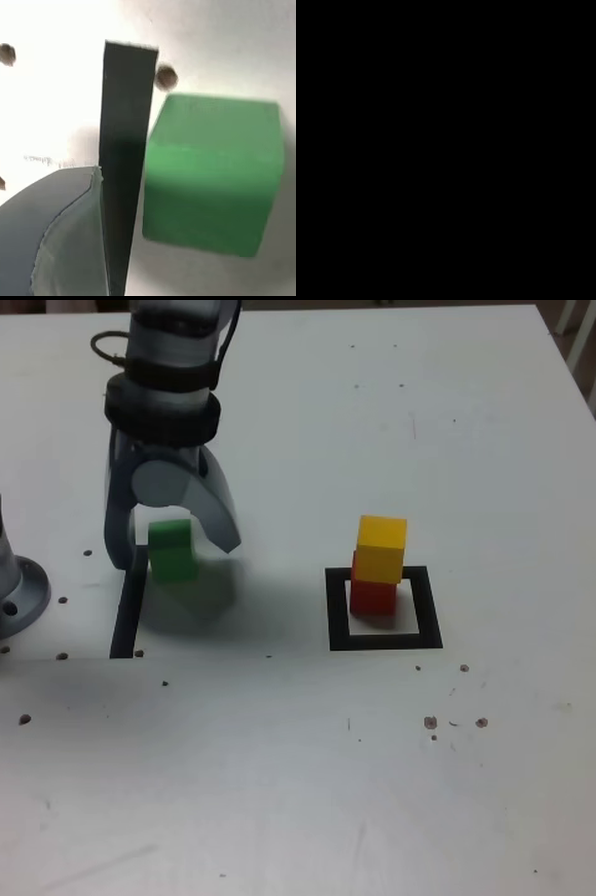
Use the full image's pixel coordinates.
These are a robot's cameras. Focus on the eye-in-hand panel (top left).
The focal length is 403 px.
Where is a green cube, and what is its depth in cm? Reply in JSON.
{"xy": [215, 172], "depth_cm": 11.6}
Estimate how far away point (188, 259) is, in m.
0.198
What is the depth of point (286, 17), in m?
0.125
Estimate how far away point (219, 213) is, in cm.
12.3
